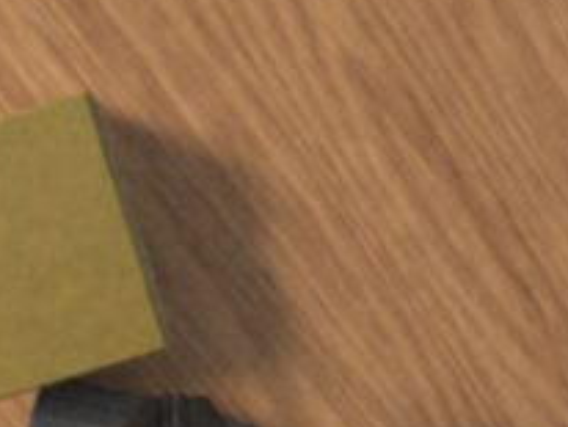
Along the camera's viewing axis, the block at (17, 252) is 6 inches out.
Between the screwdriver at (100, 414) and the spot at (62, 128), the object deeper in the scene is the screwdriver at (100, 414).
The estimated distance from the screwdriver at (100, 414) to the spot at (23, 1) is 5 inches.
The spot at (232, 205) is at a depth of 7 inches.
